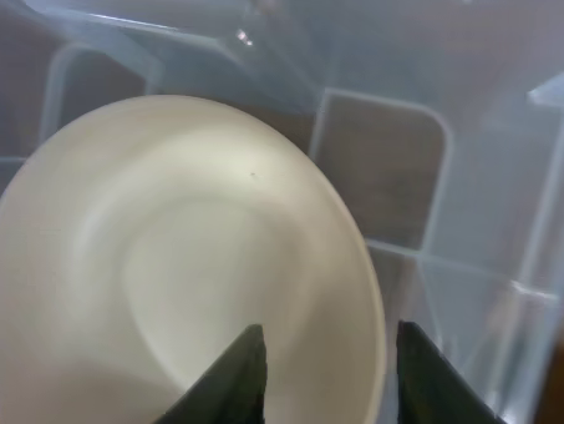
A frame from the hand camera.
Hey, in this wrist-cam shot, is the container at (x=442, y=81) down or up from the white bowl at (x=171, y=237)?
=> Up.
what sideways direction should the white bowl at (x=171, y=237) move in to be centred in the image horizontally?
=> Right.
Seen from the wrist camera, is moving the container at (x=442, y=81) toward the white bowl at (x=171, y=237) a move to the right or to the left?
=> Left.
